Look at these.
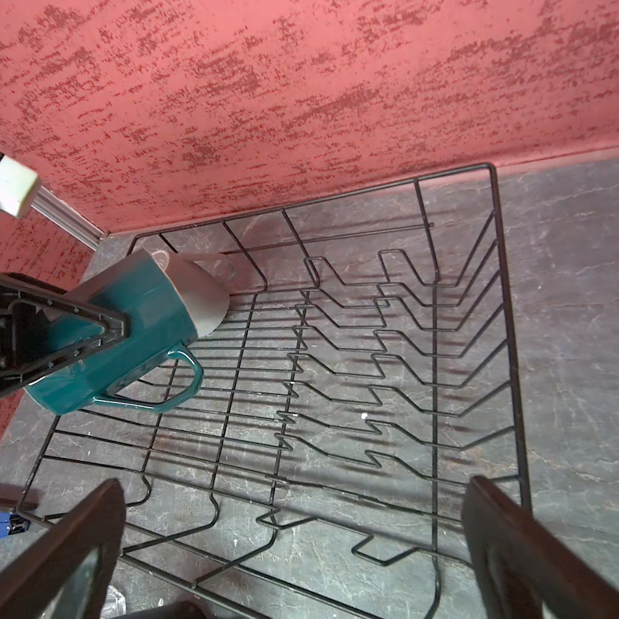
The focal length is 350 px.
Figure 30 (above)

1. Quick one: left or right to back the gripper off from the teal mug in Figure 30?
Right
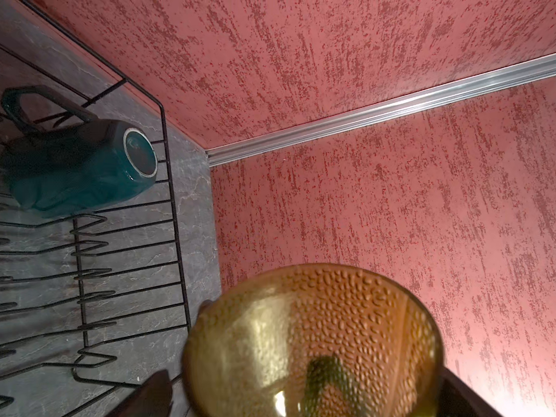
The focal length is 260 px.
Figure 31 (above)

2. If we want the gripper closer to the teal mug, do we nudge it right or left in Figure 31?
Left
